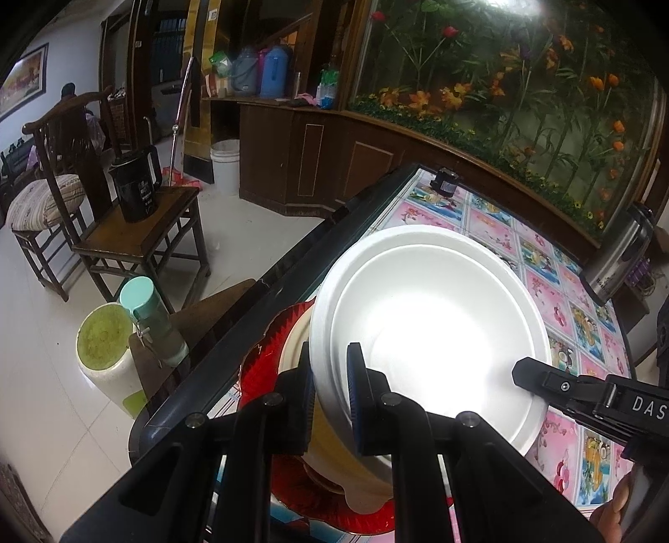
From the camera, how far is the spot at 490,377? Roughly 5.5 inches from the viewpoint.
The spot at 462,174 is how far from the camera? Roughly 43.8 inches.
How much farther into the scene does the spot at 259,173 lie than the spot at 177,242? Around 26.9 inches deeper.
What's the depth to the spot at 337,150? Roughly 53.5 inches.
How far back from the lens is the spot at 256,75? 45.2 inches or so.
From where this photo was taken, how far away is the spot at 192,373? It's about 7.7 inches away.
